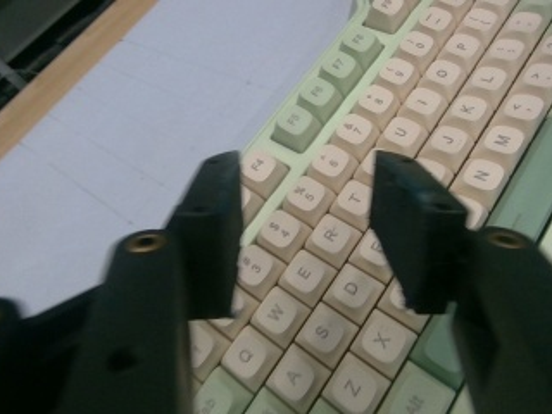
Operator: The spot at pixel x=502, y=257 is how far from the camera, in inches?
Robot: About 2.9 inches from the camera.
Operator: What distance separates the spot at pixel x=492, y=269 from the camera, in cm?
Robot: 7.1 centimetres from the camera.
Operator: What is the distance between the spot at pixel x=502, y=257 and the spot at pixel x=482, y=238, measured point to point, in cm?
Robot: It's about 0.7 centimetres.
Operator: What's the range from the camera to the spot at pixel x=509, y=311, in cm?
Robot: About 6.2 centimetres from the camera.
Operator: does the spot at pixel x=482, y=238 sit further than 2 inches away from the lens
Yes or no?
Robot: Yes
